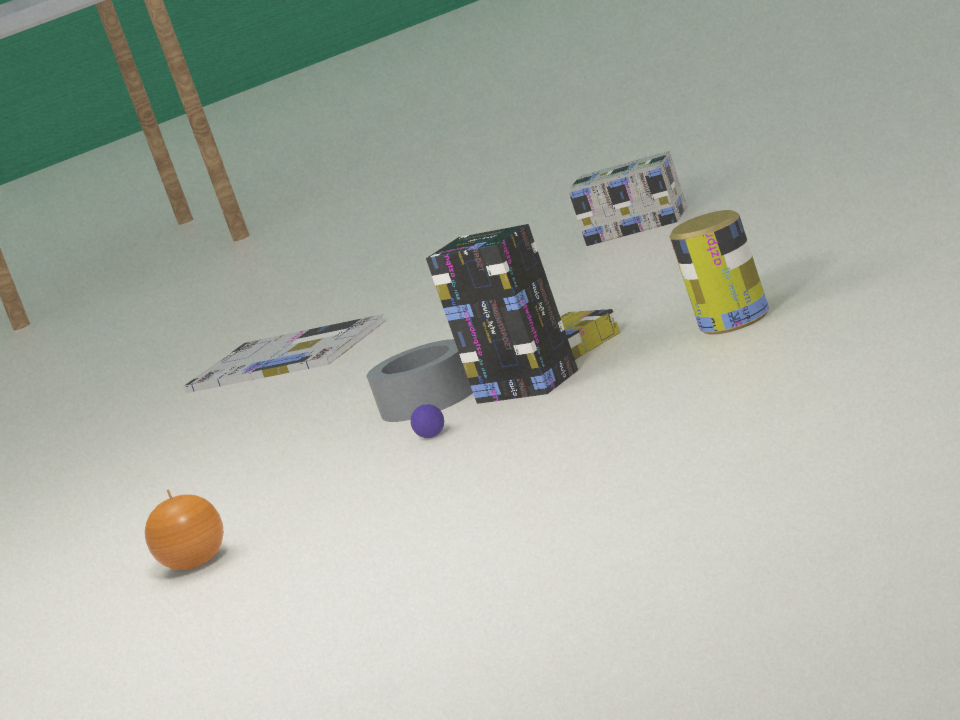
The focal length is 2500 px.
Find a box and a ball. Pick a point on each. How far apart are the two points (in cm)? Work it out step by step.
Box: at (502, 314), depth ≈ 252.9 cm
Ball: at (427, 421), depth ≈ 250.9 cm
Difference in the image plane ≈ 13.1 cm
Depth difference = 252.9 - 250.9 = 2.0 cm
Distance = √(difference in the image plane² + depth difference²) = √(13.1² + 2.0²) = 13.3 cm
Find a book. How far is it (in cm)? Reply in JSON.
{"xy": [285, 353], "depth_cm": 307.6}
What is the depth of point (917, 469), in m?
1.969
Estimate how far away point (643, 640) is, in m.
1.819
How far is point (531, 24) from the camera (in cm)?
540.1
